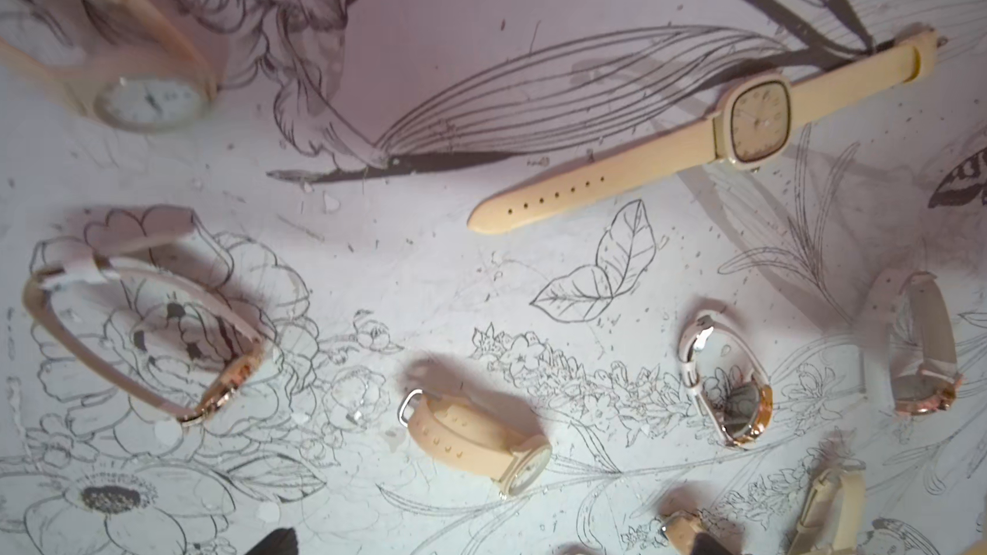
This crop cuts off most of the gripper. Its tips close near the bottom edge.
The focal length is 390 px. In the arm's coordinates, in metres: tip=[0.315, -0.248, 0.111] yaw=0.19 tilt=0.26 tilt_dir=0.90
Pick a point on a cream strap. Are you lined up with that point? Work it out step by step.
Cream strap: pixel (89, 269)
Where the gripper would land: (451, 379)
Gap right in the image ~ -0.122 m
Gap up in the image ~ 0.056 m
Image right, in the arm's axes = (cos(yaw), sin(yaw)) = (cos(0.19), sin(0.19)) = (0.982, 0.189)
Image up, in the arm's axes = (-sin(yaw), cos(yaw)) = (-0.189, 0.982)
Move = gap right * image right + gap up * image up = -0.122 * (0.982, 0.189) + 0.056 * (-0.189, 0.982) = (-0.130, 0.032) m
New position = tip + move = (0.315, -0.248) + (-0.130, 0.032) = (0.185, -0.216) m
Distance to move = sqrt((-0.130)**2 + 0.032**2) = 0.134 m
Lined up (within 0.02 m)? 0.134 >= 0.02, so no
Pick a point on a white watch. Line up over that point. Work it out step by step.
White watch: pixel (914, 393)
Where the gripper would land: (451, 379)
Gap right in the image ~ 0.251 m
Gap up in the image ~ -0.019 m
Image right, in the arm's axes = (cos(yaw), sin(yaw)) = (cos(0.19), sin(0.19)) = (0.982, 0.189)
Image up, in the arm's axes = (-sin(yaw), cos(yaw)) = (-0.189, 0.982)
Move = gap right * image right + gap up * image up = 0.251 * (0.982, 0.189) + (-0.019) * (-0.189, 0.982) = (0.250, 0.029) m
New position = tip + move = (0.315, -0.248) + (0.250, 0.029) = (0.565, -0.219) m
Distance to move = sqrt(0.250**2 + 0.029**2) = 0.252 m
Already lined up (within 0.02 m)? 0.252 >= 0.02, so no
